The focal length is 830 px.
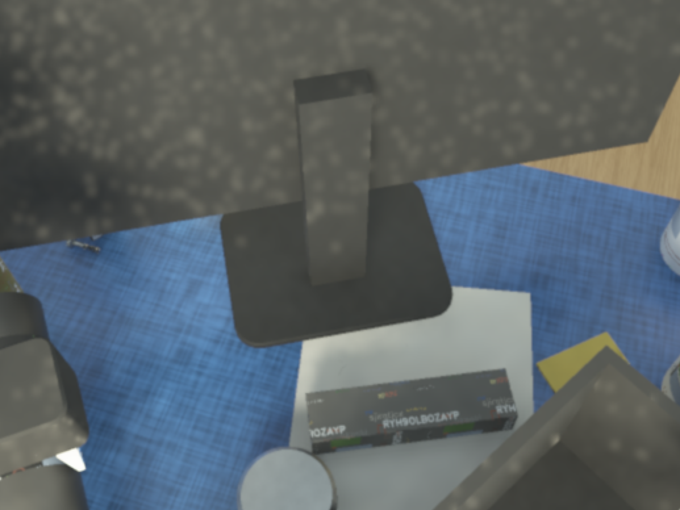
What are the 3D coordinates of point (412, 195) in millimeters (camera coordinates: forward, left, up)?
(893, -77, 64)

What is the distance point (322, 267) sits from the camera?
2.652ft

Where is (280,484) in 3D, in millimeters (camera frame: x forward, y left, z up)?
(706, 50, -194)

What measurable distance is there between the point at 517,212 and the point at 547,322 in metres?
0.132

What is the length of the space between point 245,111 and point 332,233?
0.166 metres

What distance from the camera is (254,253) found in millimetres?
856

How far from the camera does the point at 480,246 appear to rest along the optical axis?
2.860 feet

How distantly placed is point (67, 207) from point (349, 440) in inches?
12.43

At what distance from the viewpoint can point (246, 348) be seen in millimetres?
811

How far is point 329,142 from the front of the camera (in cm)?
64.9

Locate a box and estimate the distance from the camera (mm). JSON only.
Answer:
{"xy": [411, 412], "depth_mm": 739}

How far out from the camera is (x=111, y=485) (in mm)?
741

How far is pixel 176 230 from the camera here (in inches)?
34.81

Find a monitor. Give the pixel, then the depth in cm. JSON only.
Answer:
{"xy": [257, 49], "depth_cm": 58.6}

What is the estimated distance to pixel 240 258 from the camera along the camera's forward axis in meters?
0.853
